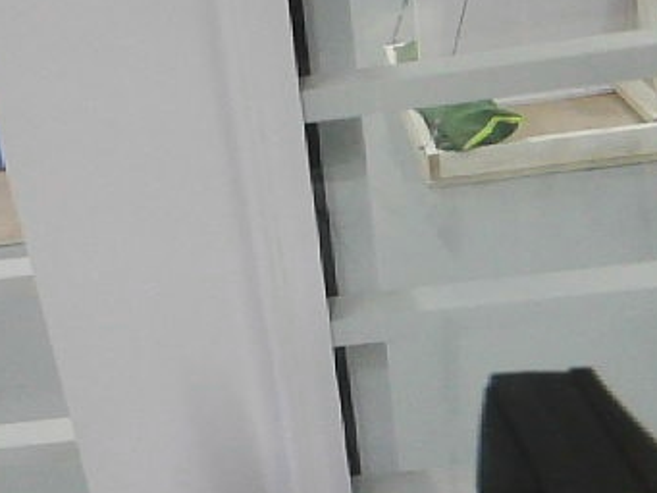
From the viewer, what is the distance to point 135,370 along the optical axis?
28.2 cm

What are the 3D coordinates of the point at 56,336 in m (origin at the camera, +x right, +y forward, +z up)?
(-0.078, 0.269, -0.026)

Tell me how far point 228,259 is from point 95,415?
64mm

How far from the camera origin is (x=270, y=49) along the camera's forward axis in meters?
0.26

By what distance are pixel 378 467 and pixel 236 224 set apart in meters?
0.09

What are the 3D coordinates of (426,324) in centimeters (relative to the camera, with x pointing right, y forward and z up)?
(2.7, 27.5, -2.2)

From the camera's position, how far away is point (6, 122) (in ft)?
0.86

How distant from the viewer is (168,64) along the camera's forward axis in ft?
0.82

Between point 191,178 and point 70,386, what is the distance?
73 mm

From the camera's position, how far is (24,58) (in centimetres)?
24.8

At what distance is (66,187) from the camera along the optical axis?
0.835ft

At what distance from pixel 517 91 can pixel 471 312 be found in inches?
2.65

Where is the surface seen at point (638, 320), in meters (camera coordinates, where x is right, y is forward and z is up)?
(0.097, 0.317, -0.023)

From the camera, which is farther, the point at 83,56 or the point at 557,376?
the point at 83,56

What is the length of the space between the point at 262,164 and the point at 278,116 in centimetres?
1.4

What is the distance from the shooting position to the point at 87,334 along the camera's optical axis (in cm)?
27.1

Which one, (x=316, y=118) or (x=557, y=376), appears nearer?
(x=557, y=376)

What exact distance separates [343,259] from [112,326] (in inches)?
2.76

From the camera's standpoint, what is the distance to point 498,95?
287 millimetres

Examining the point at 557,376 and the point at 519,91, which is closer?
the point at 557,376

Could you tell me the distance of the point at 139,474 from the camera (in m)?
0.29
